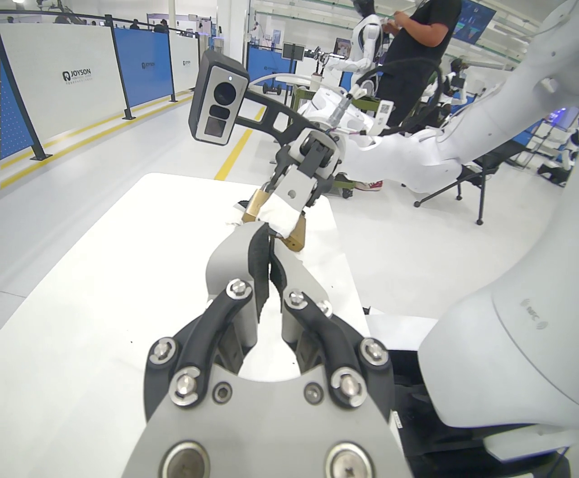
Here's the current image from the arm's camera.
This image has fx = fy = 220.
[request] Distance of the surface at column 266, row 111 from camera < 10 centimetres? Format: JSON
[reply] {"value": false}
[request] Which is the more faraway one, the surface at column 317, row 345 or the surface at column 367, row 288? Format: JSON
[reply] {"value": "surface at column 367, row 288"}
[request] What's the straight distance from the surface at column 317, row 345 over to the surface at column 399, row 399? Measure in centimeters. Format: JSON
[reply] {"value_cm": 74.7}
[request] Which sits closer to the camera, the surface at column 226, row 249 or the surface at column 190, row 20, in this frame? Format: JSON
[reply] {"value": "surface at column 226, row 249"}
